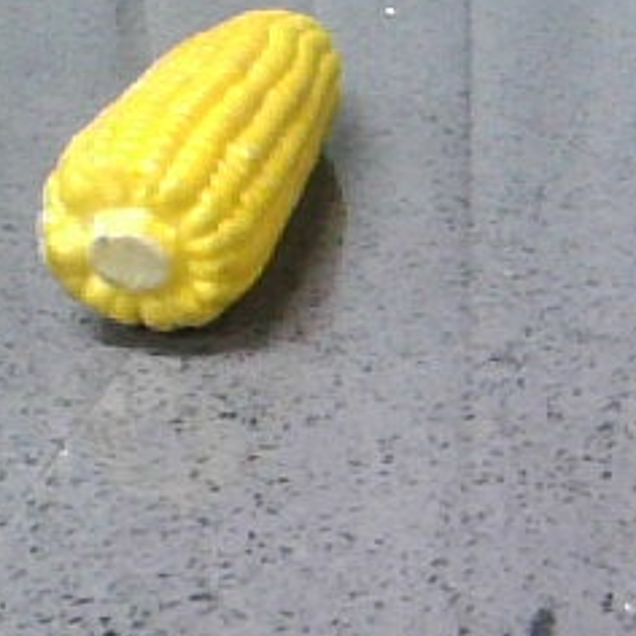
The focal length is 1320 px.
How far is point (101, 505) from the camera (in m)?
0.255
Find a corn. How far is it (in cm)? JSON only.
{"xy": [195, 165], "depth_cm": 28.9}
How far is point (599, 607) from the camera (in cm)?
23.3
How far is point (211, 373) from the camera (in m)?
0.298
